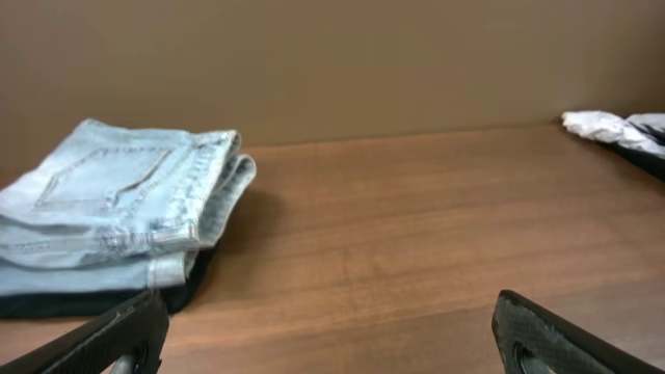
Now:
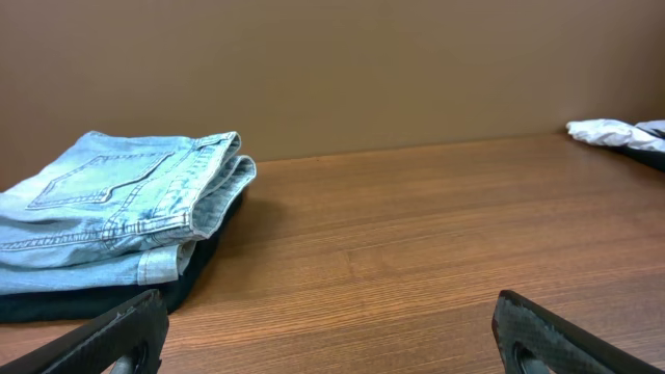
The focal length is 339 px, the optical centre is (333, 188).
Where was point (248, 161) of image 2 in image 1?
[248, 160]
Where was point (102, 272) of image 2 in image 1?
[114, 276]
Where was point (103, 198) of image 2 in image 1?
[109, 204]
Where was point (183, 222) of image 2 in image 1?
[189, 235]
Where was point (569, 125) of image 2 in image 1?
[565, 115]
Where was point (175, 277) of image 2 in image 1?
[182, 281]
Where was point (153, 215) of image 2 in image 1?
[160, 225]
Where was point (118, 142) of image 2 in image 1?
[117, 134]
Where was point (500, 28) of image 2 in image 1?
[505, 18]
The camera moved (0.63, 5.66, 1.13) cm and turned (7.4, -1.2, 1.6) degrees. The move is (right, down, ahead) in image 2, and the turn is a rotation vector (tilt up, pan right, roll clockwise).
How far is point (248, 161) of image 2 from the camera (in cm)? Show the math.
Match in image 1: (248, 160)
Lens distortion: small
Without the rotation = (248, 160) rotated by (-7.4, 1.2, -1.6) degrees = (256, 206)
Shift in y = 206 - 161 = 45 px
Pixels from centre = 206 - 188 = 18 px
Depth = (focal length * move down - pixels from centre * move ahead) / shift = (339 * 5.66 - 18 * 1.13) / 45 = (1918.74 - 20.34) / 45 = 1898.4 / 45 = 42.2 cm
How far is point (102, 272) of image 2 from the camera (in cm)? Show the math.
Match in image 1: (114, 276)
Lens distortion: small
Without the rotation = (114, 276) rotated by (-7.4, 1.2, -1.6) degrees = (118, 329)
Shift in y = 329 - 272 = 57 px
Pixels from centre = 329 - 188 = 141 px
Depth = (focal length * move down - pixels from centre * move ahead) / shift = (339 * 5.66 - 141 * 1.13) / 57 = (1918.74 - 159.33) / 57 = 1759.41 / 57 = 30.9 cm
